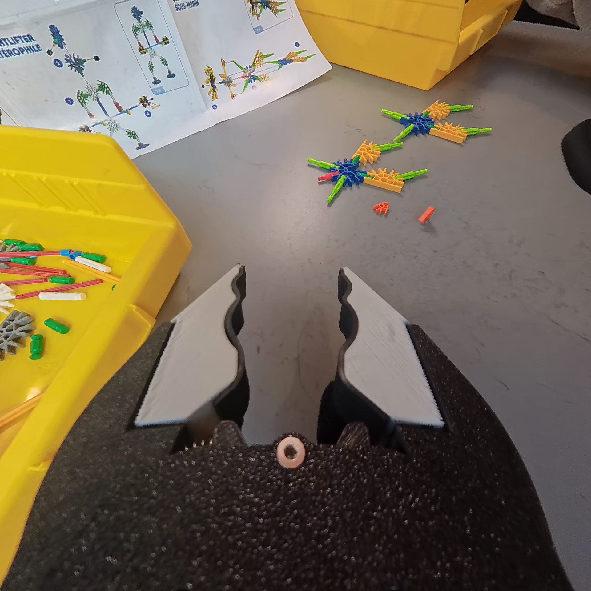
delta depth the spot at pixel (x=288, y=114) vs the spot at pixel (x=556, y=272) in inches? Just the number.
5.2
Depth-wise, the spot at pixel (x=146, y=92) or the spot at pixel (x=242, y=385): which comes first?
spot at pixel (x=242, y=385)
The spot at pixel (x=366, y=94) closer than 20 inches to the lens?
yes
